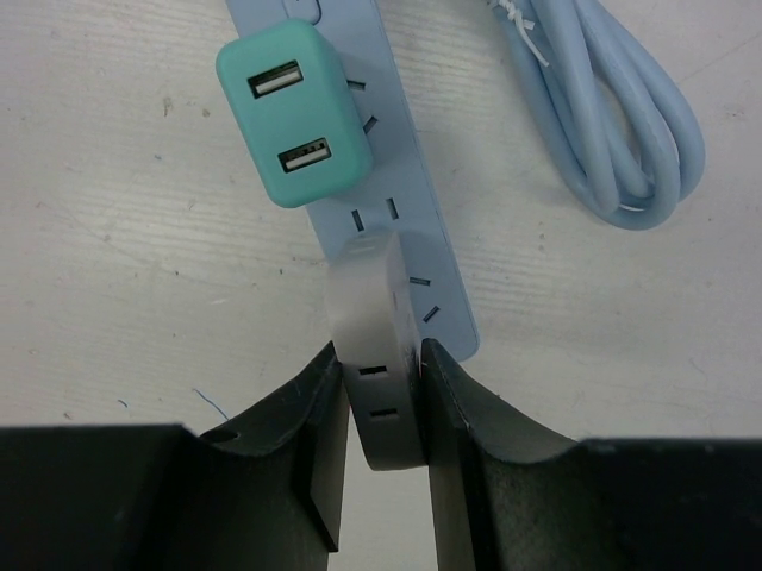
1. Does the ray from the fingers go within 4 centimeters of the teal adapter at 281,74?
No.
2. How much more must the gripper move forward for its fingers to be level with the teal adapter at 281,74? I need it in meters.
0.026
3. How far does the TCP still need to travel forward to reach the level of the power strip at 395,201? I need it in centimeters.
4.6
